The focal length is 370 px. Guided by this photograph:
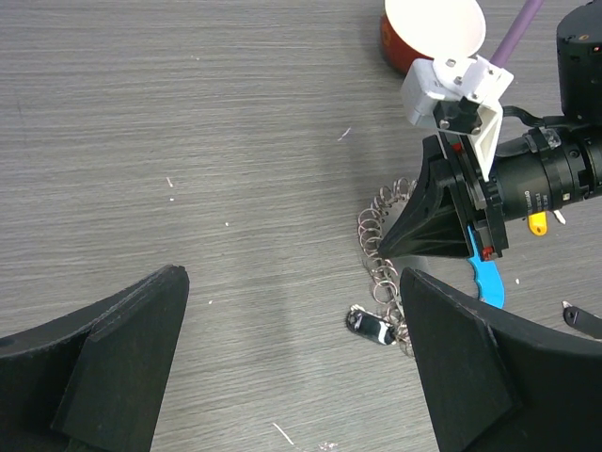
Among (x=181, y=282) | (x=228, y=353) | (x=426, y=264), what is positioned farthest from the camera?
(x=426, y=264)

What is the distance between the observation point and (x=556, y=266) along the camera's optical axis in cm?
39.8

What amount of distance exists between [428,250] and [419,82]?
0.512 feet

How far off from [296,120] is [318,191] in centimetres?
8.3

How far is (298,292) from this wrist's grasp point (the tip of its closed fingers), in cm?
19.4

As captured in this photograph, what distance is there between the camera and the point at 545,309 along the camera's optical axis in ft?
1.250

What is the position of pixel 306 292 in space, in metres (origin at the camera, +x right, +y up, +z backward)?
(0.004, -0.059, -0.340)

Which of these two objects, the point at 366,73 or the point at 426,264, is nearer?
the point at 426,264

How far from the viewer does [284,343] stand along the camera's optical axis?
32.3cm

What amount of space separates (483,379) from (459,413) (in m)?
0.019

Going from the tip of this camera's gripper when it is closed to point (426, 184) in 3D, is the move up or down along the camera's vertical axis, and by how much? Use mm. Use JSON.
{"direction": "up", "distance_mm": 51}

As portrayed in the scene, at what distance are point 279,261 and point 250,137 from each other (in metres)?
0.130

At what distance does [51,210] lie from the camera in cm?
31.8

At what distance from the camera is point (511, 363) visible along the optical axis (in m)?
0.073

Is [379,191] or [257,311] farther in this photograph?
[379,191]

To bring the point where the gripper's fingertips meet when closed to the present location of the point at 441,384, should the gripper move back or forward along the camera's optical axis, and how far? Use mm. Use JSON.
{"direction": "back", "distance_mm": 42}

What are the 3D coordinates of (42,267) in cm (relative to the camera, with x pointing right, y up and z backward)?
(-21.6, -3.3, -30.4)

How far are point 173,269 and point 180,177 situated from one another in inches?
9.18

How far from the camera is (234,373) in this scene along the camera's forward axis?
309 mm

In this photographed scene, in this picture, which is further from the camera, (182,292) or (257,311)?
(257,311)

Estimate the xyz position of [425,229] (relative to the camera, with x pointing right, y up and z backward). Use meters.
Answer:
(0.100, -0.001, -0.297)

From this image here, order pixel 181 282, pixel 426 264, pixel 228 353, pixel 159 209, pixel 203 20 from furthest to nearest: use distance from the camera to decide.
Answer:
pixel 203 20 > pixel 426 264 > pixel 159 209 > pixel 228 353 > pixel 181 282

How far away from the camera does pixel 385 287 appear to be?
0.355 metres

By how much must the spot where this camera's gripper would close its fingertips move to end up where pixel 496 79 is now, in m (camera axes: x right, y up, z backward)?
(0.106, 0.097, -0.044)

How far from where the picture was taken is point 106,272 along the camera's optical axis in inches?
12.30

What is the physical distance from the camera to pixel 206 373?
30.5 centimetres

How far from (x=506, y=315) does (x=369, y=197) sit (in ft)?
0.962
